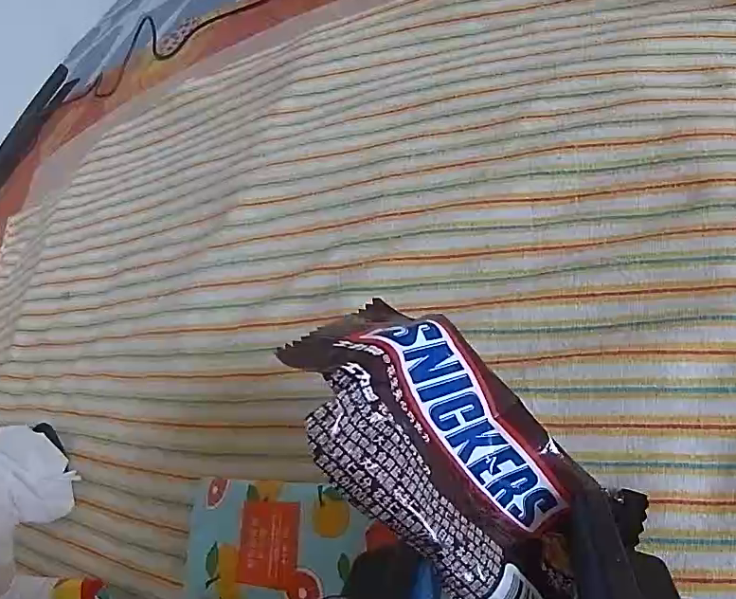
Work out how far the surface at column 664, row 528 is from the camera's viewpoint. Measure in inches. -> The camera is 4.2 in from the surface at column 664, row 528.
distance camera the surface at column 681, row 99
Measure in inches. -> It's 6.2 in away.
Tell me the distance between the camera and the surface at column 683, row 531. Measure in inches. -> Depth: 4.1 in.
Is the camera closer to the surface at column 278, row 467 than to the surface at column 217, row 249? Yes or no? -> yes
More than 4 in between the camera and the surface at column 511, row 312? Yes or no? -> yes
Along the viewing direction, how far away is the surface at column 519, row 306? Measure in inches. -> About 5.9 in.
